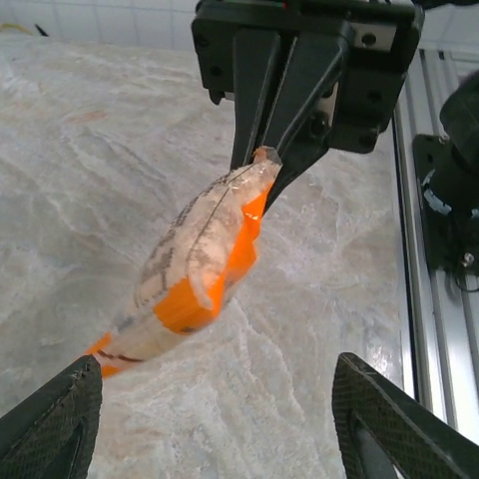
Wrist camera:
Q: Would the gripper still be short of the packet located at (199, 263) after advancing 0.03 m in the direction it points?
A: no
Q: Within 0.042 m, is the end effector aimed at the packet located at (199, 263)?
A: yes
